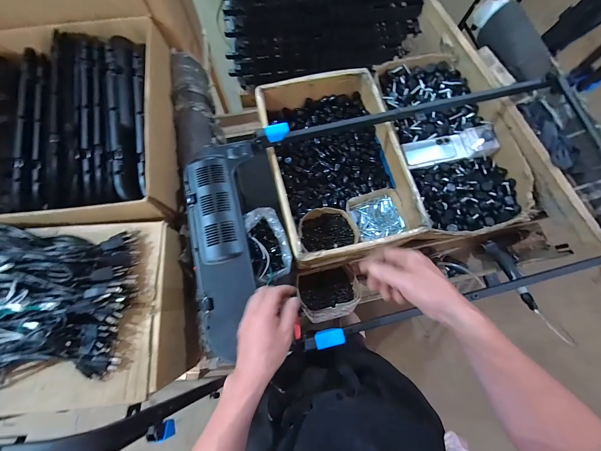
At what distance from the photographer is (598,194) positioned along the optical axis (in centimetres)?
70.3

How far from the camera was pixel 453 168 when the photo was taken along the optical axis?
81.4 centimetres

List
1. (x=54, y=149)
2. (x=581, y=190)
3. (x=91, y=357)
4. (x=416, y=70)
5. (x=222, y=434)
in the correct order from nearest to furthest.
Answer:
(x=222, y=434)
(x=91, y=357)
(x=54, y=149)
(x=581, y=190)
(x=416, y=70)

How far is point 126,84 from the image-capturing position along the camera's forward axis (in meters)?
0.64

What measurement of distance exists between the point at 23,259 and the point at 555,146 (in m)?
1.26

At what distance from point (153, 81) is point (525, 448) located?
38.14 inches

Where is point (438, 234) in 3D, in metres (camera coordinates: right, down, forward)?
(0.368, 0.024, 0.689)

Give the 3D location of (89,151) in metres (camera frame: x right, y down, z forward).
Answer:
(-0.477, -0.166, 0.585)

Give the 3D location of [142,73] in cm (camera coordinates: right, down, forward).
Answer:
(-39.9, -38.2, 65.1)

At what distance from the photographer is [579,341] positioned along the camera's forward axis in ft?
3.67

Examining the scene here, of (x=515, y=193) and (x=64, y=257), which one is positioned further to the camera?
(x=515, y=193)

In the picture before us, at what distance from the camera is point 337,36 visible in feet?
4.90

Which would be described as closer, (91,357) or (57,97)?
(91,357)

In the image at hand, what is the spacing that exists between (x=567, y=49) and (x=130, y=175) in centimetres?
291.2

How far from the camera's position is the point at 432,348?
127.9 centimetres

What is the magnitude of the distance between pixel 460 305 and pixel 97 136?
79.7 centimetres

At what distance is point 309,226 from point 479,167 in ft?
1.90

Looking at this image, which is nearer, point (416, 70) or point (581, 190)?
point (581, 190)

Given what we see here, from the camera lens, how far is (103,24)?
2.300 ft

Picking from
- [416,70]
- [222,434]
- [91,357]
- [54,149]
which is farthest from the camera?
[416,70]

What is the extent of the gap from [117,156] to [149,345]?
416 millimetres

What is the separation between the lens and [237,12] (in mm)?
1240

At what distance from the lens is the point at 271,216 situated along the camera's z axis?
2.163 feet
